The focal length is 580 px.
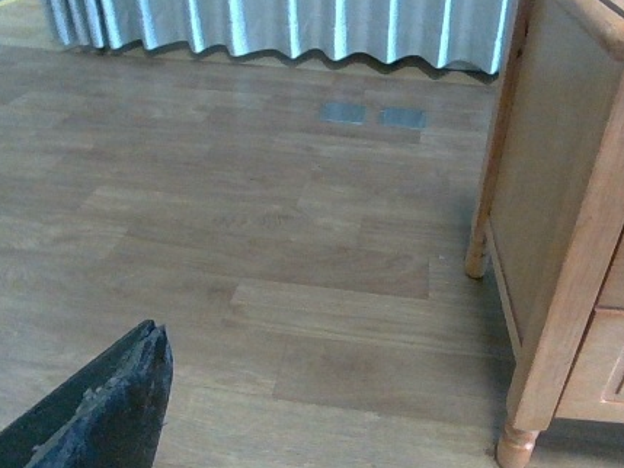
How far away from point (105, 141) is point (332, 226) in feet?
2.275

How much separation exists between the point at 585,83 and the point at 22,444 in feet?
1.728

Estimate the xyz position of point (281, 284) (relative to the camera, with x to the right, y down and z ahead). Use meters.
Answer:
(-0.051, 0.086, 1.000)

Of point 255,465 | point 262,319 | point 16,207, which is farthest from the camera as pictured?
point 16,207

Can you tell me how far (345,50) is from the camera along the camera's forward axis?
1.970 metres

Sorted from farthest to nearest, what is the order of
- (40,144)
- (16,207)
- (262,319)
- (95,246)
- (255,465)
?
(40,144), (16,207), (95,246), (262,319), (255,465)

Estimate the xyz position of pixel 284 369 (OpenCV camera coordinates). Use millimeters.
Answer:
(-39, 194, 833)

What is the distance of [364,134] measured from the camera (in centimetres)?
154.9

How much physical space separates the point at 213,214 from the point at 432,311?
1.658ft

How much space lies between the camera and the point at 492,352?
855 millimetres

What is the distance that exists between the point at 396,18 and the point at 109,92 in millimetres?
940

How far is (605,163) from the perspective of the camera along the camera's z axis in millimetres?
426

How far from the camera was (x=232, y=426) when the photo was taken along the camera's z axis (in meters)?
0.750

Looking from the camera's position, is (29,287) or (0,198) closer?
(29,287)

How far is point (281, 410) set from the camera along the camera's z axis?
772 millimetres

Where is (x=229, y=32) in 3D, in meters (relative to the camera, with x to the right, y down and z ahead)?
(-0.281, -0.686, 1.982)

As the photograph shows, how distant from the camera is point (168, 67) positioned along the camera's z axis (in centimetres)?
203.5

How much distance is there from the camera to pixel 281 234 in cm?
113.5

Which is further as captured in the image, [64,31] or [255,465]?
[64,31]

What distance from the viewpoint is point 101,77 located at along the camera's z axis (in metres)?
1.934

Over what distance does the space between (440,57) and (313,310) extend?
1299 millimetres

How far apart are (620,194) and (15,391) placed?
777 millimetres

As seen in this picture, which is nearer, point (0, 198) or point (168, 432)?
point (168, 432)
